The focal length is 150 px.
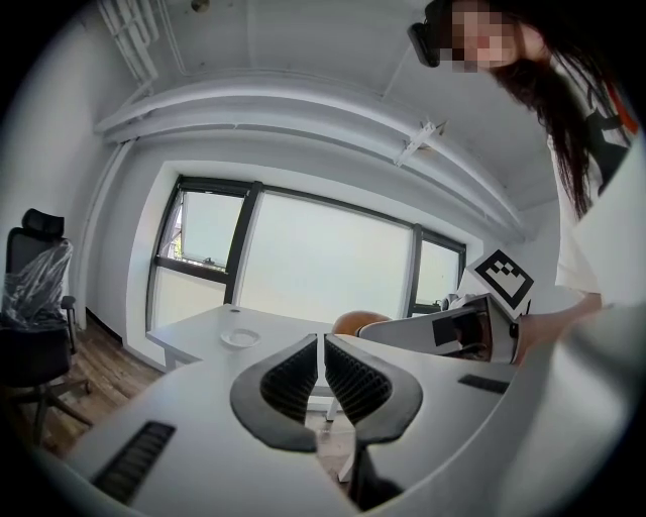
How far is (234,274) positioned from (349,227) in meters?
1.086

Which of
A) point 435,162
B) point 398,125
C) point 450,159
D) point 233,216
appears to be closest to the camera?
point 398,125

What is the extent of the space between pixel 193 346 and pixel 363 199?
4.577ft

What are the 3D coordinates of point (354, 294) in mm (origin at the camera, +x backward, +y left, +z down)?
(-1361, -295, 329)

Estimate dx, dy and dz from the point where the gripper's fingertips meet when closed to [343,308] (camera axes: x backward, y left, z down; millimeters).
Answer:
(-1227, -183, 400)

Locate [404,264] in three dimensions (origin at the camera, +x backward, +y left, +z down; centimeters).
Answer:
(-146.0, -83.9, 5.7)

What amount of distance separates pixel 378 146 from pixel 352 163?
0.260m

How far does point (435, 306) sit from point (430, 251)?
61.6cm

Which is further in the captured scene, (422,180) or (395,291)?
(395,291)

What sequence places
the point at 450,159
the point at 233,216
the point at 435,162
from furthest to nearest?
the point at 233,216 → the point at 435,162 → the point at 450,159

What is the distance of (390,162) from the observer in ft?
3.300

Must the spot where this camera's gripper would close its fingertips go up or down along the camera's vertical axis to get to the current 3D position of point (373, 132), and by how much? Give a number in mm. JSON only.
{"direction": "up", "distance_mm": 879}

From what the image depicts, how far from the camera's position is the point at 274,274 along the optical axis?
1274mm

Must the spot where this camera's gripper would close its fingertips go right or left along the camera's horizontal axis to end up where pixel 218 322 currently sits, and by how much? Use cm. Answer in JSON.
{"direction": "left", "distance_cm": 46.0}

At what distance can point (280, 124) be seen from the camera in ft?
2.630

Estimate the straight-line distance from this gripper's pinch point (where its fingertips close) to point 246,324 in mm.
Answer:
684

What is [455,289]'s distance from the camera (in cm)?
153.4

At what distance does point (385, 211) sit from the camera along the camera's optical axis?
4.458ft

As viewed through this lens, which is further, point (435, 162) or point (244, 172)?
point (244, 172)

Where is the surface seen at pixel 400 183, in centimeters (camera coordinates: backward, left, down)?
(-115.1, -66.5, -64.7)

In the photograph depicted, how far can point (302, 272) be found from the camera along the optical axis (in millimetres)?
1309

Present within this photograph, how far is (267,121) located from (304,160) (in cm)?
37.8

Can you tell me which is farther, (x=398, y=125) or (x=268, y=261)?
(x=268, y=261)

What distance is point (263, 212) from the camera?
51.23 inches

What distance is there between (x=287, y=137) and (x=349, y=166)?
531 millimetres

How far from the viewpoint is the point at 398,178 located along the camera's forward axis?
1.151 meters

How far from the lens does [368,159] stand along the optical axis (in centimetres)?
103.7
